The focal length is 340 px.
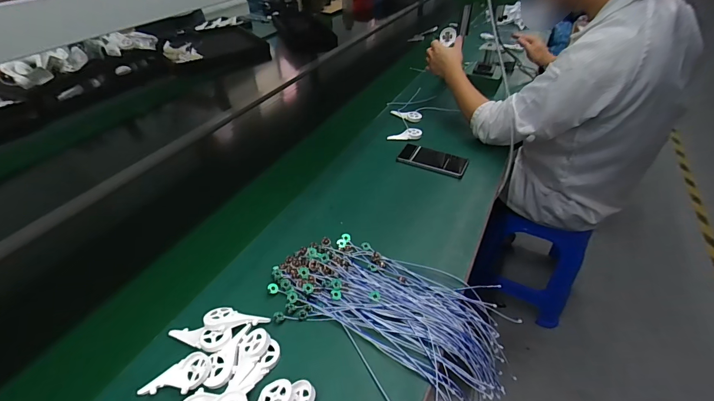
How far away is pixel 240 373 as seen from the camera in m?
0.46

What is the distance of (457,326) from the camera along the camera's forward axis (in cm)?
52.3

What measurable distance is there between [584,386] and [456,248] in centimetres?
106.1

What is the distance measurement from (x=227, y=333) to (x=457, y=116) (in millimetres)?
783

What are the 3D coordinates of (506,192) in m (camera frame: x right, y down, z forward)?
(0.465, -0.024, 1.065)

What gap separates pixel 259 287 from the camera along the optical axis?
57.3 centimetres

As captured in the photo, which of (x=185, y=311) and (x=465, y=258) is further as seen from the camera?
(x=465, y=258)

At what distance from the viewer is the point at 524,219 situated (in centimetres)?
110.3

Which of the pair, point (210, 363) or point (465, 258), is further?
point (465, 258)

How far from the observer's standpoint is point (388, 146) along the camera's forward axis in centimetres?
90.3

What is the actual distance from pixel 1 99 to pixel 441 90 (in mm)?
1331

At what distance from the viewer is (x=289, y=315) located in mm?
534

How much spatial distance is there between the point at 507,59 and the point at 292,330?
3.922 feet

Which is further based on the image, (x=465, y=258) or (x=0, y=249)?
(x=0, y=249)

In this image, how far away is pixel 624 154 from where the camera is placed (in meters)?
0.75

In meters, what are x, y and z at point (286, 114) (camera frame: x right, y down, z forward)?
(-0.432, -0.529, 2.107)

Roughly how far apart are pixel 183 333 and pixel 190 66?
1150 millimetres

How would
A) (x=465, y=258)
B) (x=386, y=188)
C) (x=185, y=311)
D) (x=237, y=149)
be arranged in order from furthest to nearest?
(x=237, y=149) > (x=386, y=188) > (x=465, y=258) > (x=185, y=311)

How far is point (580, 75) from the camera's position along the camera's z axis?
676 millimetres

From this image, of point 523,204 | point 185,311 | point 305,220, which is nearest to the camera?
point 185,311

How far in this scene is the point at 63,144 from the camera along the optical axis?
3.666ft

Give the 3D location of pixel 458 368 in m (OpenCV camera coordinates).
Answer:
(0.144, 0.239, 0.486)

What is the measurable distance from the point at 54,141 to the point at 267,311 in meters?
1.06
